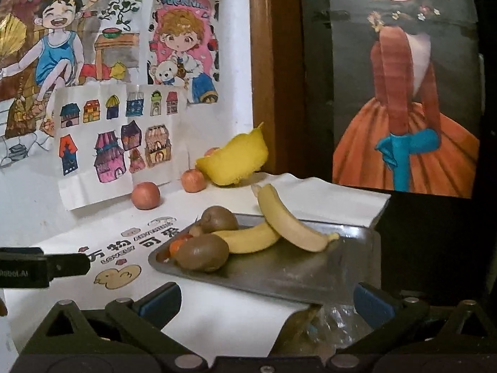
Seen from the camera, does the yellow bowl seen at column 233, row 160 appear closer or farther than the steel tray seen at column 300, row 271?
Answer: farther
Answer up or down. In the frame, which way is the steel tray seen at column 300, row 271 from the yellow bowl seen at column 233, row 160?
Answer: down
